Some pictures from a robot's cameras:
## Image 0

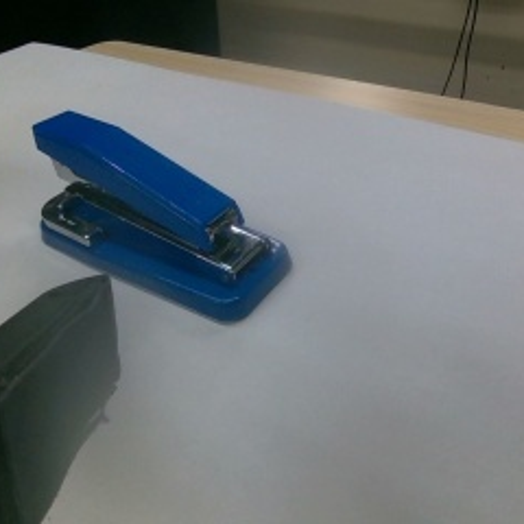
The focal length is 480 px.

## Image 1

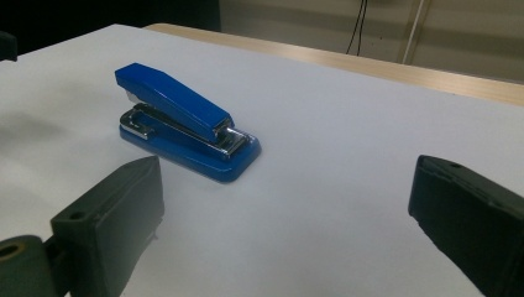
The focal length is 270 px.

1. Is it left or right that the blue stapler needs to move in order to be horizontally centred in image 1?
right
